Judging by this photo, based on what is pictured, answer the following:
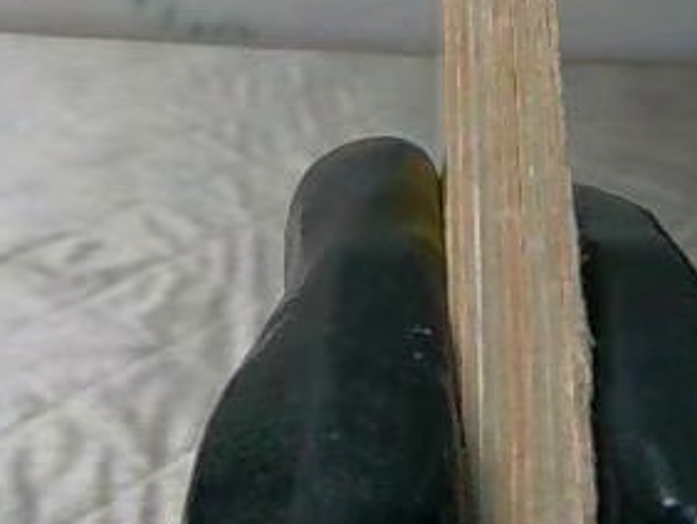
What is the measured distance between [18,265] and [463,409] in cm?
86.5

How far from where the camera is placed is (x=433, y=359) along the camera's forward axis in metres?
0.065

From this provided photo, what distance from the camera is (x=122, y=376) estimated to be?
2.533 feet

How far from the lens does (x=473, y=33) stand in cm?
8.3

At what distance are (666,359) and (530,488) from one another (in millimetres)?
12

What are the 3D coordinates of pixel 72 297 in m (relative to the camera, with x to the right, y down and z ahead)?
(-0.226, 0.027, 0.850)

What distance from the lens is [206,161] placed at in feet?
3.481

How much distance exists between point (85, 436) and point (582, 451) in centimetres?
69.1

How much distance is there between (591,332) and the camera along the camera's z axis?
7.0 centimetres

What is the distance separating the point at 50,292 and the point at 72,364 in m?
0.097

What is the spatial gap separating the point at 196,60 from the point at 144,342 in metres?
0.592

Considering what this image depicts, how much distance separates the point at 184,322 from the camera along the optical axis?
832 mm

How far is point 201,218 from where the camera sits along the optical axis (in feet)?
3.178

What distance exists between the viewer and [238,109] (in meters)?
1.185

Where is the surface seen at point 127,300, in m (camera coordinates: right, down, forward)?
(-0.182, 0.029, 0.852)

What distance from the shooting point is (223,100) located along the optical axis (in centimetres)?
120.2

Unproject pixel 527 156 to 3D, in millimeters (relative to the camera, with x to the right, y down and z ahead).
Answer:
(13, -8, 73)
